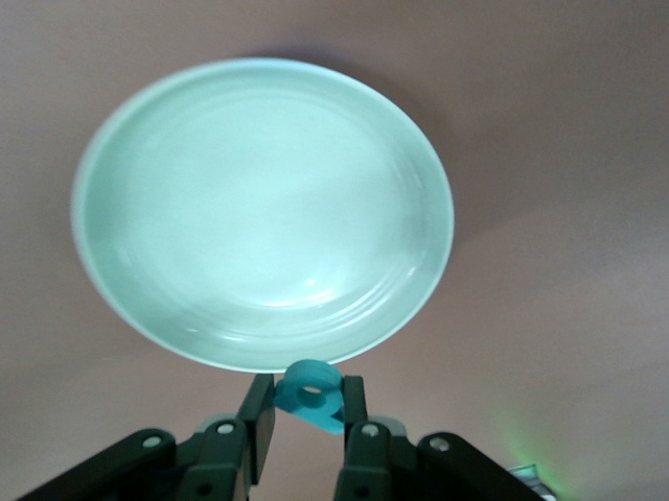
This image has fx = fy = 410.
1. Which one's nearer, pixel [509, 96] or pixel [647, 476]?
pixel [509, 96]
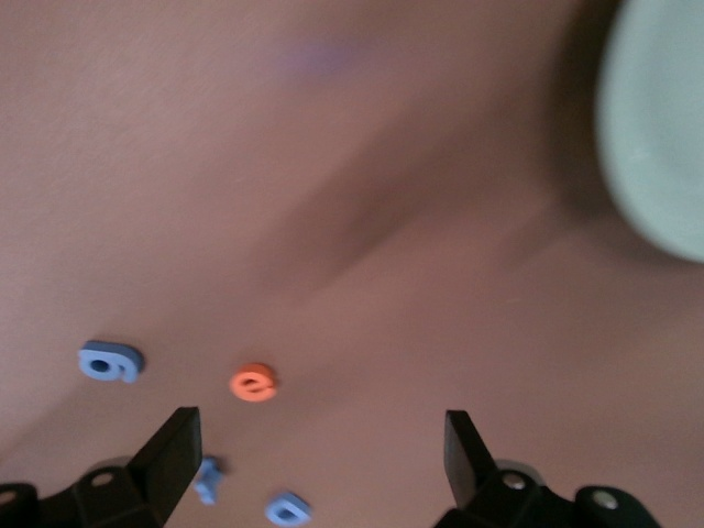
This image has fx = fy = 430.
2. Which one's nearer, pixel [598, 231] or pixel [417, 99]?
pixel [417, 99]
